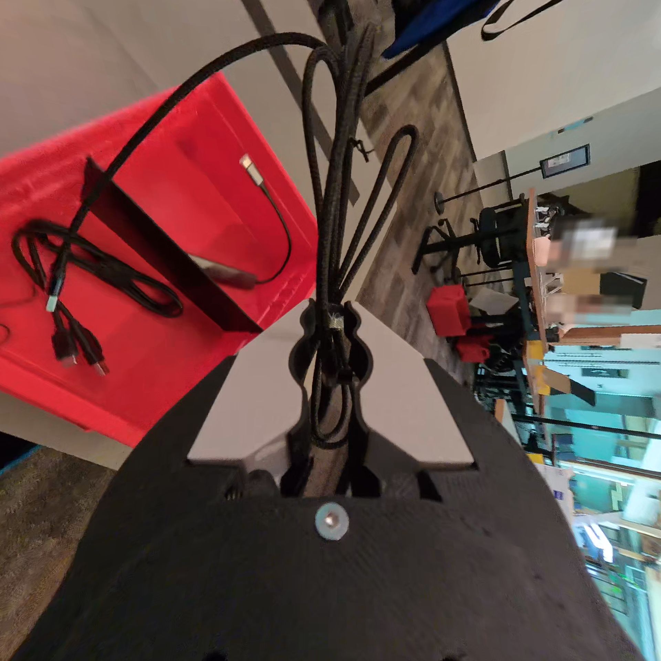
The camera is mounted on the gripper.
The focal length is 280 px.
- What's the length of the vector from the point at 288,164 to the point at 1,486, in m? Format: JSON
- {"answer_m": 0.974}
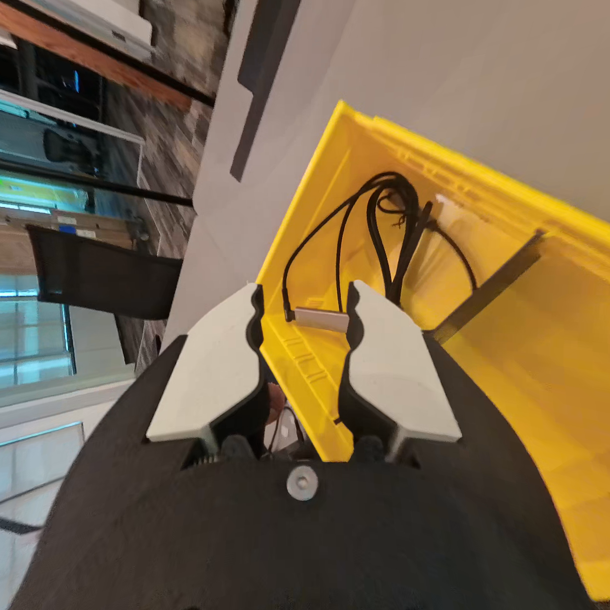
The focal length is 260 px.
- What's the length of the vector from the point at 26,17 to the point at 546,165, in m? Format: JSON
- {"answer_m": 2.759}
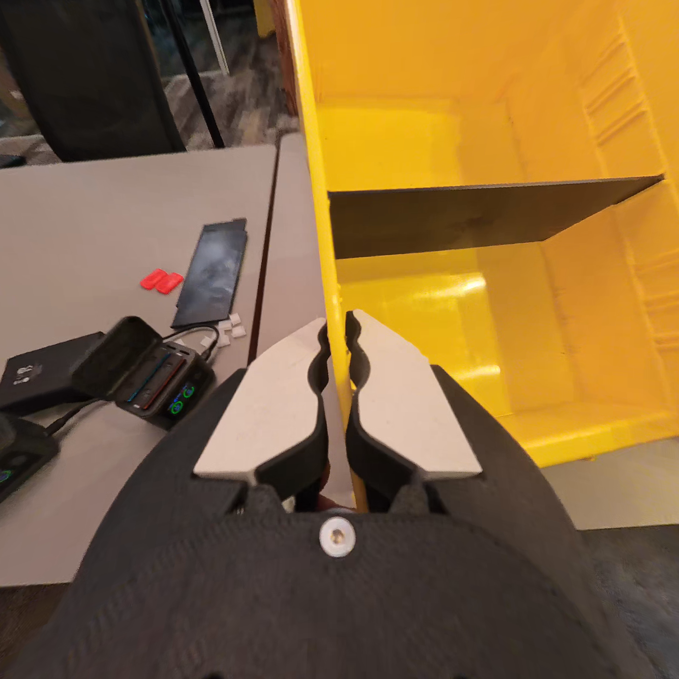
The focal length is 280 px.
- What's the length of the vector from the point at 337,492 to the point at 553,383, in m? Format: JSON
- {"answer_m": 0.192}
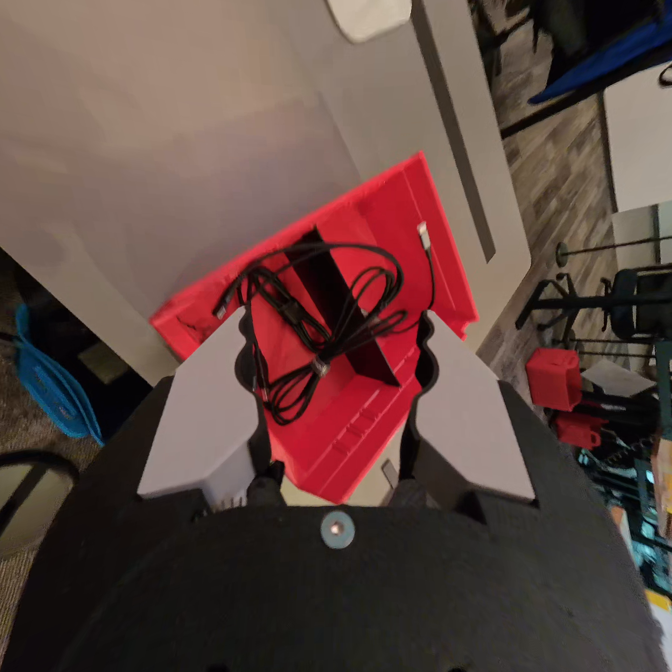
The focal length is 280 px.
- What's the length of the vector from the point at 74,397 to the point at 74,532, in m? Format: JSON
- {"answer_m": 0.668}
